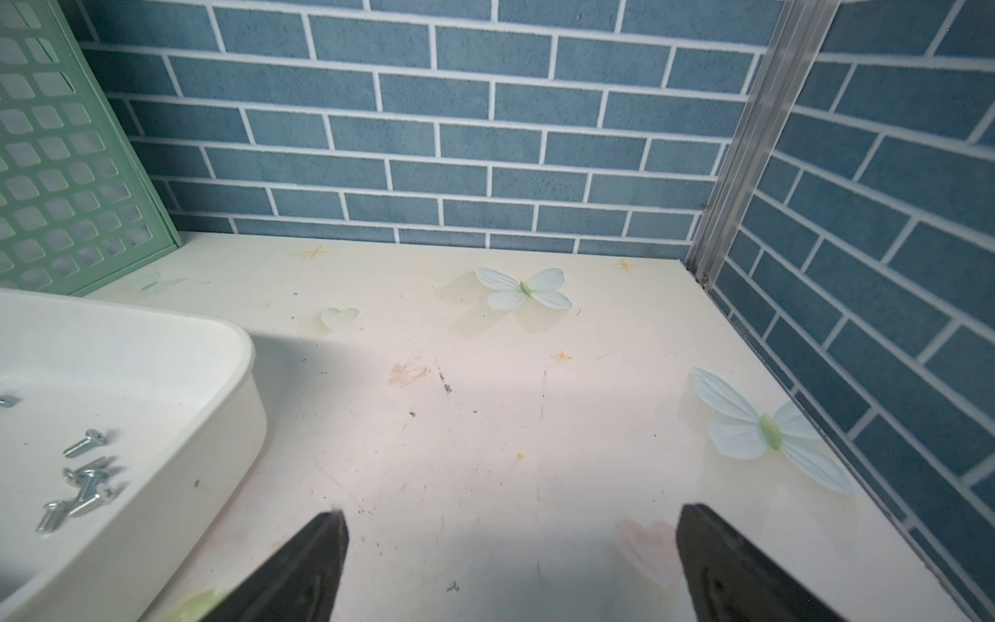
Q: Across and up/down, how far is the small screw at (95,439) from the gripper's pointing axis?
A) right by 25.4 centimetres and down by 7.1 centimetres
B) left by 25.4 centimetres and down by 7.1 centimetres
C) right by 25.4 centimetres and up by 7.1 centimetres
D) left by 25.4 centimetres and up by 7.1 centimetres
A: B)
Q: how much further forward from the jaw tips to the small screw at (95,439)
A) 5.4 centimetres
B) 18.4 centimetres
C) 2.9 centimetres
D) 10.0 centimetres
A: D)
